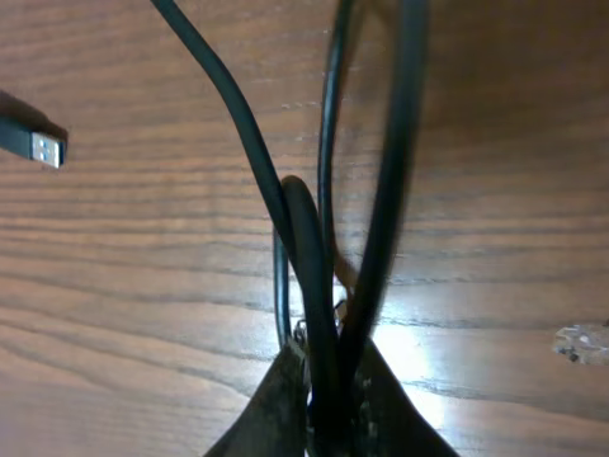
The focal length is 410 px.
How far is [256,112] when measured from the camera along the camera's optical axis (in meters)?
0.154

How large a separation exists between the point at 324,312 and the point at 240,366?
0.111 metres

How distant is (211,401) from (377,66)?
6.39 inches

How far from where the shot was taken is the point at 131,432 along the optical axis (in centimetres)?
21.5

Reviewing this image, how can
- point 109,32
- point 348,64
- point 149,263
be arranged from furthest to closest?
1. point 149,263
2. point 109,32
3. point 348,64

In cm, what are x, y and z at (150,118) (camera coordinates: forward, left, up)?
(16.7, 6.2, 4.4)

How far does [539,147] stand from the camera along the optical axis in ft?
0.424

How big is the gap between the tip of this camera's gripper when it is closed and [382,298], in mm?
68

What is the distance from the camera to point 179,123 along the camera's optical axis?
164 millimetres

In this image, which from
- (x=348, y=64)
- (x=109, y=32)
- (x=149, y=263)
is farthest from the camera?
(x=149, y=263)

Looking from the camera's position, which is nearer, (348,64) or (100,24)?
(348,64)

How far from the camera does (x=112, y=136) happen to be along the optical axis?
0.572 ft

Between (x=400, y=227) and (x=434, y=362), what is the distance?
5.5 cm

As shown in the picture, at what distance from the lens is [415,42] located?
13.2 cm

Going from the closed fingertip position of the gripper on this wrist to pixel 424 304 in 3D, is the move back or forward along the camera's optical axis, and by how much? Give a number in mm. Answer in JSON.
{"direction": "forward", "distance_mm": 58}

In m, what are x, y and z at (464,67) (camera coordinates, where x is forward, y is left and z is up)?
(0.130, -0.052, 0.052)

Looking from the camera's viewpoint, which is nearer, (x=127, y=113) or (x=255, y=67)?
(x=255, y=67)

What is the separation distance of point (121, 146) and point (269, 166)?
2.70 inches

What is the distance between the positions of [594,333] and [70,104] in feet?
0.727

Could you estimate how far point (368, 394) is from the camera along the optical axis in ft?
0.218

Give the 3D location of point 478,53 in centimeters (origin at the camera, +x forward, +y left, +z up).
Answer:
(12.8, -5.5, 5.5)

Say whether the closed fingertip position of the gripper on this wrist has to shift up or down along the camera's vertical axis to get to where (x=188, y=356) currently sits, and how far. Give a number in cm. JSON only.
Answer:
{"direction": "down", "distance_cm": 2.4}

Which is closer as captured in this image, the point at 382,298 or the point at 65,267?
the point at 382,298

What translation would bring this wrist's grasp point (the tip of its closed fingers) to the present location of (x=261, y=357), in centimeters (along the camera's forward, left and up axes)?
(8.5, 2.1, -2.2)

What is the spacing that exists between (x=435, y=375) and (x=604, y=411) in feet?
0.195

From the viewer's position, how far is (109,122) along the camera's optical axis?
6.82 inches

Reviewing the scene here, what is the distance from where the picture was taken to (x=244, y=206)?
0.540 feet
